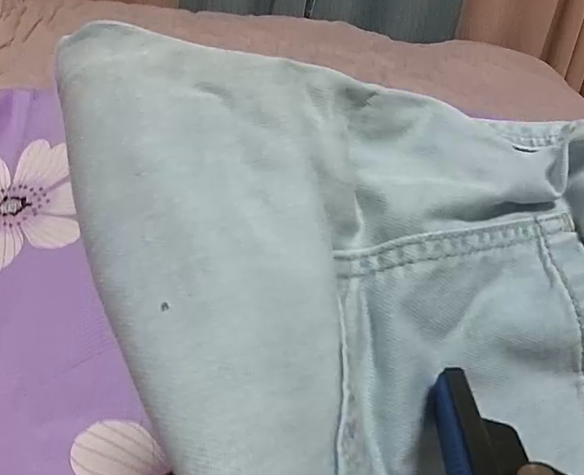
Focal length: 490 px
- 3D distance between the spot at (191, 200) and the spot at (576, 110) (cm): 113.6
- 3D distance between the spot at (255, 148) and the spot at (469, 313) (cm): 7.3
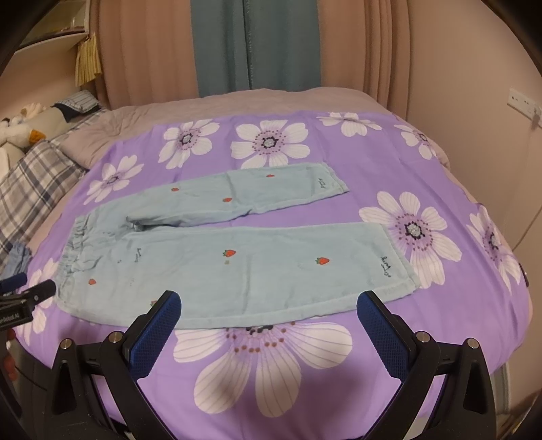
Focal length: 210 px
- 3D distance between the spot at (202, 66) and the spot at (442, 286) (cm): 151.5
- 3D distance between the spot at (394, 231) and the spot at (319, 331) (cm): 22.0
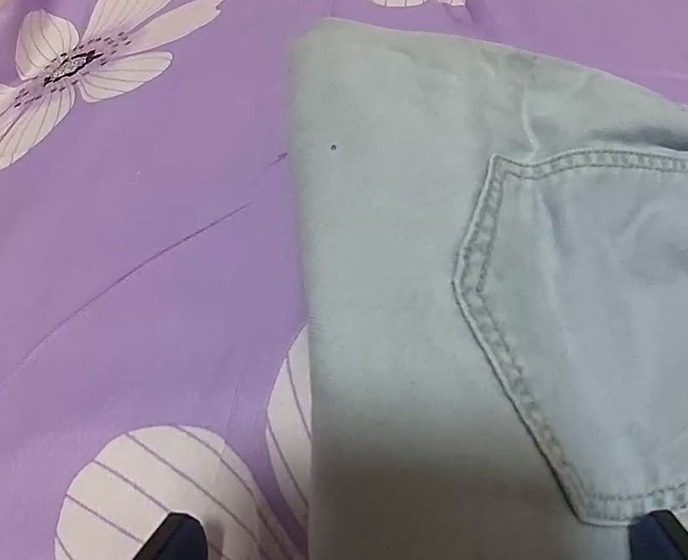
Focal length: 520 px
- 3D distance between the spot at (219, 45) and the spot at (109, 484) (cm): 26.3
- 3D distance between the spot at (473, 425) and the spot at (518, 333) (cm): 2.2
